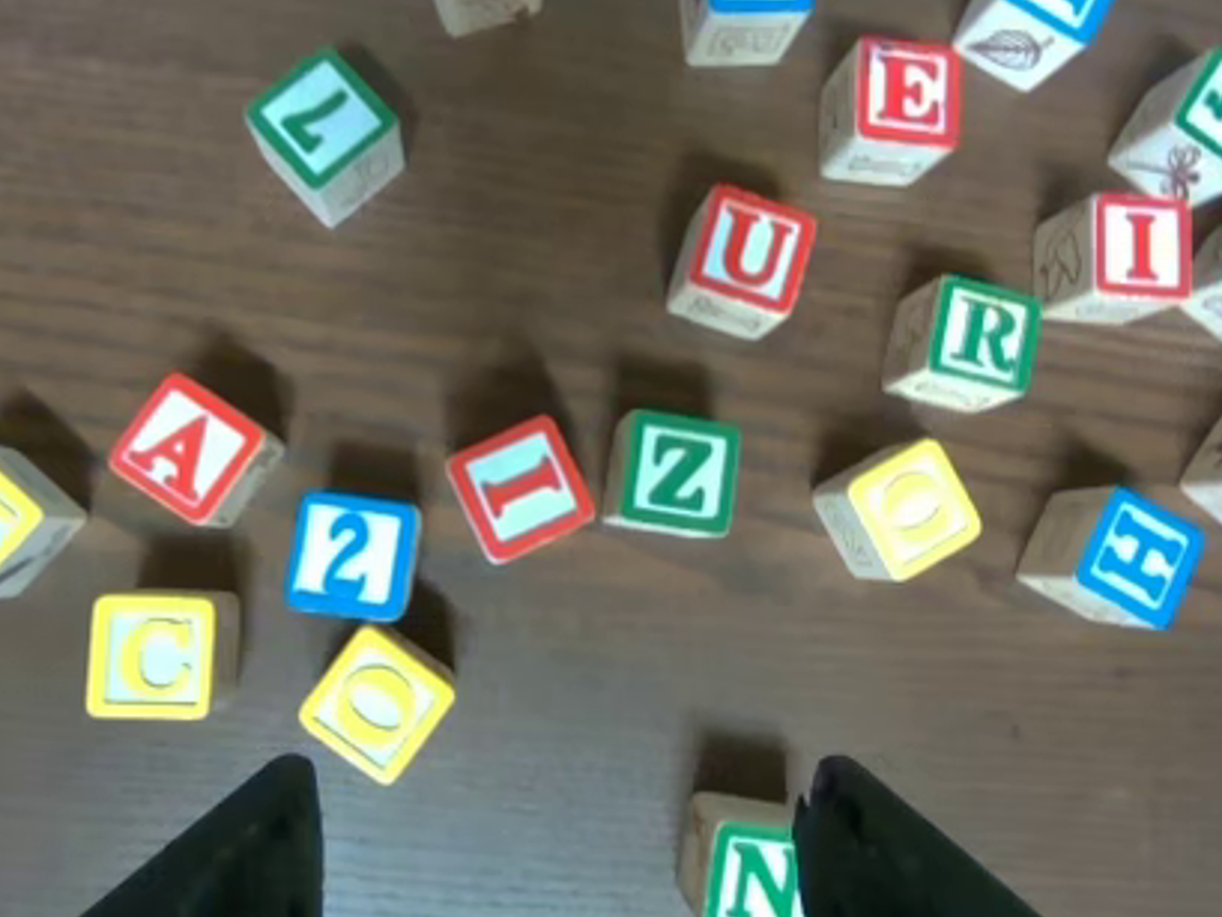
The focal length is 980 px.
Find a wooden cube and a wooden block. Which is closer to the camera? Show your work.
Wooden cube: at (888, 106), depth ≈ 27.0 cm
Wooden block: at (377, 706), depth ≈ 24.5 cm
Compare the depths: 24.5 < 27.0
Closer to the camera: wooden block
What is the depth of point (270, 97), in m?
0.254
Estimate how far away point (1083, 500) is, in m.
0.280
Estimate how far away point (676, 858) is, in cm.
27.9
